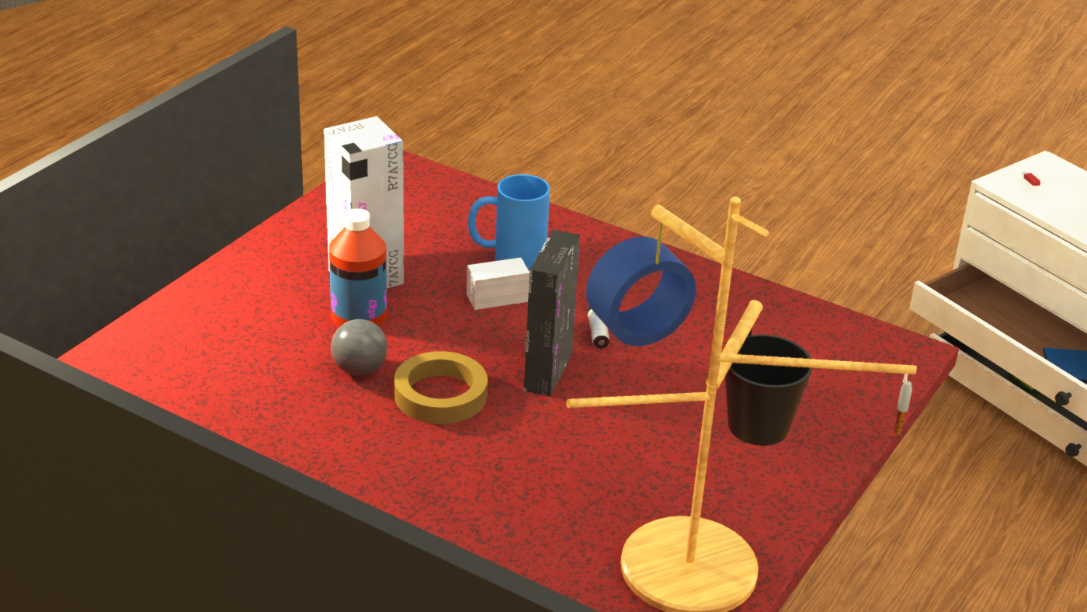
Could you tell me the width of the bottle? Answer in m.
Approximately 0.07 metres.
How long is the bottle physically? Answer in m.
Approximately 0.14 metres.
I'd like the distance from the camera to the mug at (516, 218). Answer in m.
Approximately 2.14 metres.
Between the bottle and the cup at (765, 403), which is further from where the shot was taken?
The bottle.
